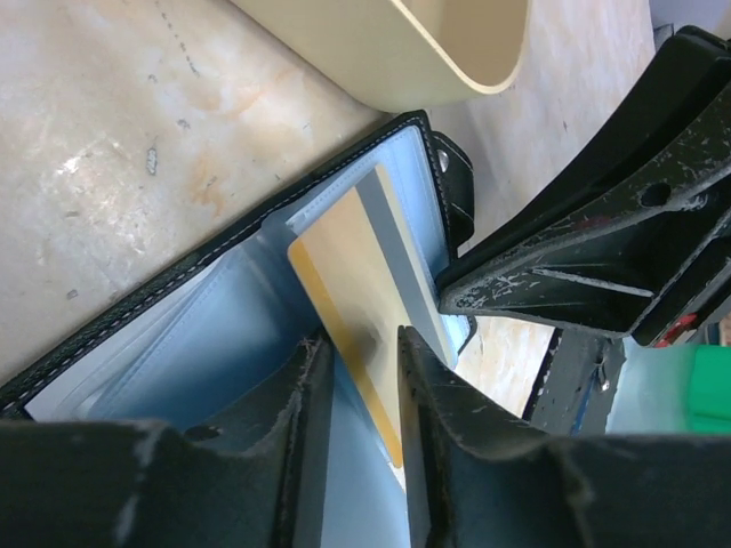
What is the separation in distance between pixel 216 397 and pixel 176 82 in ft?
0.260

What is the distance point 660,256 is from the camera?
0.583ft

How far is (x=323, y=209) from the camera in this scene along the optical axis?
5.55 inches

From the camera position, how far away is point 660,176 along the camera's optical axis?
0.509 ft

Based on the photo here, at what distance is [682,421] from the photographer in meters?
0.601

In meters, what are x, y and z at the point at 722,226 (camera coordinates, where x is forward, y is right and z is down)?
(0.159, 0.116, -0.015)

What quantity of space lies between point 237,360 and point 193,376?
13 millimetres

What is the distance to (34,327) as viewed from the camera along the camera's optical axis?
9.7cm

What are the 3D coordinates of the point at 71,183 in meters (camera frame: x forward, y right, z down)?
(0.102, -0.061, -0.019)

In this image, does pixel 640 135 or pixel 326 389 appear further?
pixel 640 135

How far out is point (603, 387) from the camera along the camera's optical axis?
356mm

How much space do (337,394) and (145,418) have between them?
0.056 metres

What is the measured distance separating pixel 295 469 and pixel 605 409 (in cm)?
35.4

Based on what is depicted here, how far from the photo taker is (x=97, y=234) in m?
0.106

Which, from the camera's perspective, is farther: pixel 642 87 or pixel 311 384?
pixel 642 87

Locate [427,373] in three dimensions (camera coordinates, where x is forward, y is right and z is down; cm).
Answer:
(10.3, 1.3, 2.1)

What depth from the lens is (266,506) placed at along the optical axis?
56mm

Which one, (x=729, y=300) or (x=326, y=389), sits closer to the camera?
(x=326, y=389)

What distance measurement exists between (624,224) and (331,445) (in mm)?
117

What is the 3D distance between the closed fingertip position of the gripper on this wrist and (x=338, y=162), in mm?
56

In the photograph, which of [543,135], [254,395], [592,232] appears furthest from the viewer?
[543,135]

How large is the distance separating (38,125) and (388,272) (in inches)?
3.96

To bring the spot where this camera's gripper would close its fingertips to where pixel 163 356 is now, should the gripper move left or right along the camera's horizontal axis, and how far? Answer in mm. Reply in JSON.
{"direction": "left", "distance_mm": 48}

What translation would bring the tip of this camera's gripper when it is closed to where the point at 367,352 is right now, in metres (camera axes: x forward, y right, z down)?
(0.004, 0.001, 0.005)

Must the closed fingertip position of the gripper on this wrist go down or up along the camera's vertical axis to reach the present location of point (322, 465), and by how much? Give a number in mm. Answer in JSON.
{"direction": "down", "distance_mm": 27}

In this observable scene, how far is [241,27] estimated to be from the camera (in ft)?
0.434

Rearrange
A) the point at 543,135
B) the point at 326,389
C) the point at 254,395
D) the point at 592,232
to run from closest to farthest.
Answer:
the point at 254,395 < the point at 326,389 < the point at 592,232 < the point at 543,135
